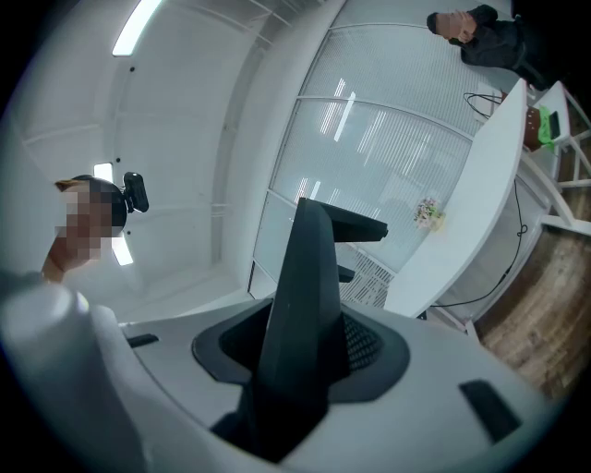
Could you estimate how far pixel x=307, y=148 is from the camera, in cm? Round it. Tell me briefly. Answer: From where the picture was taken, pixel x=307, y=148 is about 117 centimeters away.
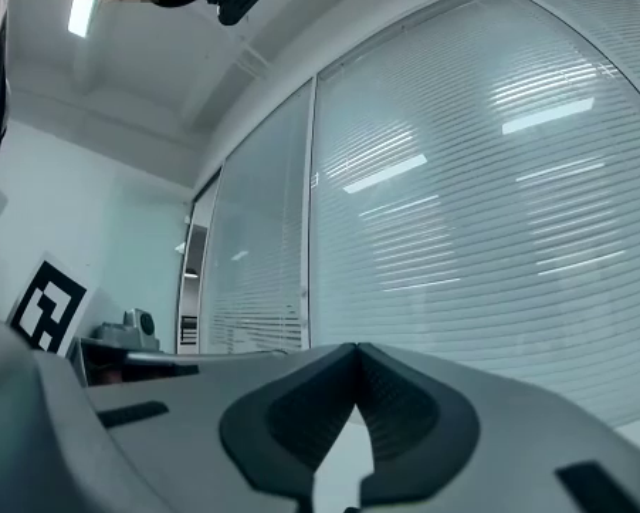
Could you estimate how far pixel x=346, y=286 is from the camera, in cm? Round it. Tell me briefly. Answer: From where the picture was taken, pixel x=346, y=286 is about 60 centimeters away.
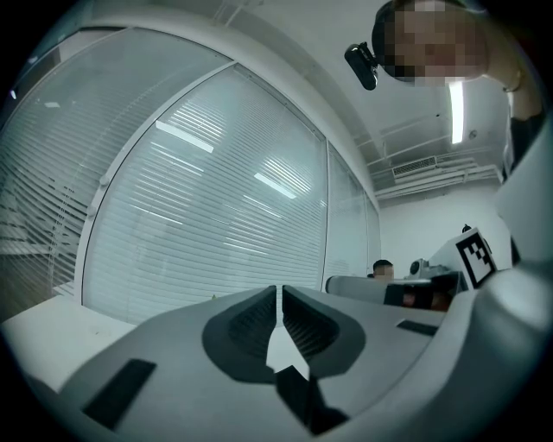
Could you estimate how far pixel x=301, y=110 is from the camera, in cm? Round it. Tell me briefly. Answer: From where the picture was taken, pixel x=301, y=110 is about 89 centimeters away.
